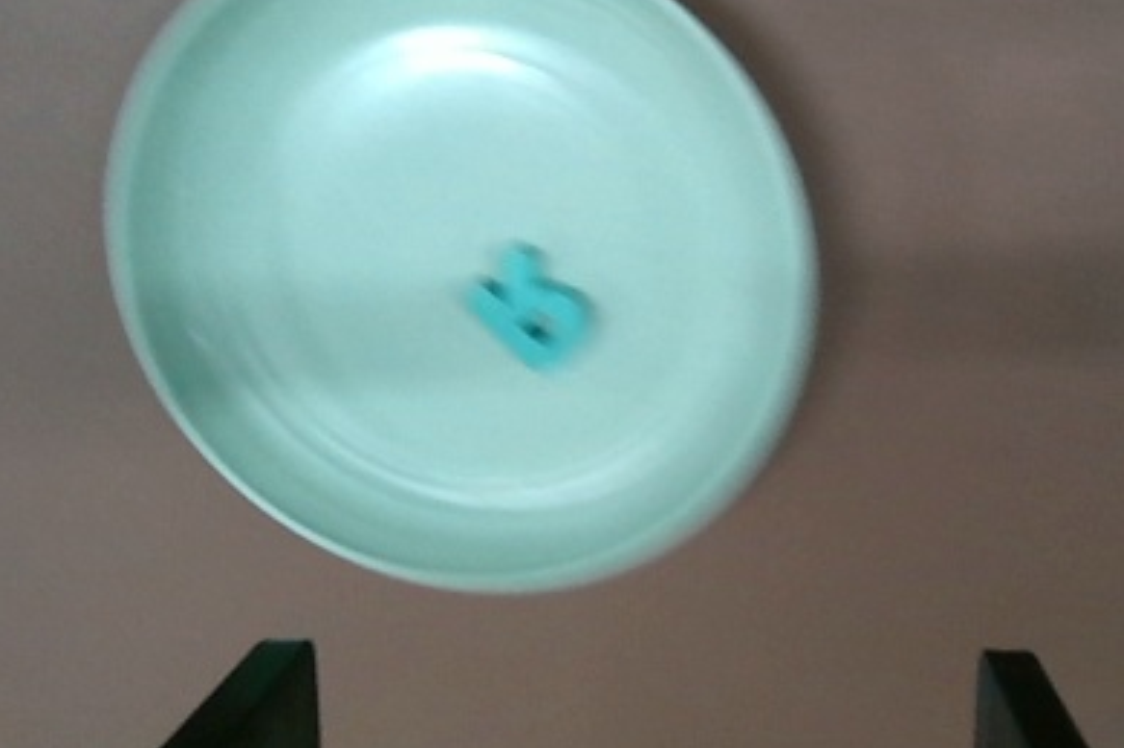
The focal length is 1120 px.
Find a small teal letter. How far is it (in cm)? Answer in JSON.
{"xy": [533, 310], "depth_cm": 32.7}
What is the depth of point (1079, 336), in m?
0.334
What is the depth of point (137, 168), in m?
0.313
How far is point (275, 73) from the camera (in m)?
0.316
